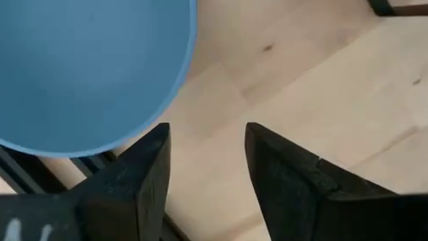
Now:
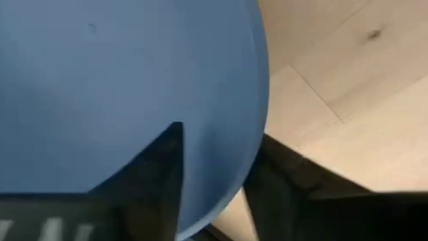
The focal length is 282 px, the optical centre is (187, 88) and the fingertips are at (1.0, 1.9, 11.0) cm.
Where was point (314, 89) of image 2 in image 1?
[234, 81]
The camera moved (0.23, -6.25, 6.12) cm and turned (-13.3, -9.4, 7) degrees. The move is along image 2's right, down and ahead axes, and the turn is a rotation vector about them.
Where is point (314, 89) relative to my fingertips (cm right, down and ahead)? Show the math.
In image 1: (234, 81)
Lens distortion: small
Without the rotation = (234, 81) rotated by (13.3, 9.4, -7) degrees = (281, 3)
Parallax in y = 3 - 89 = -86 px
Pixels from centre = 3 - 88 = -85 px
Depth = (focal length * move down - pixels from centre * move ahead) / parallax = (282 * (-6.25) - (-85) * 6.12) / (-86) = (-1762.5 - (-520.2)) / (-86) = -1242.3 / (-86) = 14.4 cm
Right of the camera = (x - centre x) * depth / focal length = (314 - 187) * 14.4 / 282 = 6.5 cm
Down from the camera = (y - centre y) * depth / focal length = (89 - 88) * 14.4 / 282 = 0.1 cm
Offset = (right, down, depth) - fingertips = (6.5, 0.1, 14.4) - (1.0, 1.9, 11.0) = (5.5, -1.8, 3.4) cm
Would the fingertips close on that exact spot? no
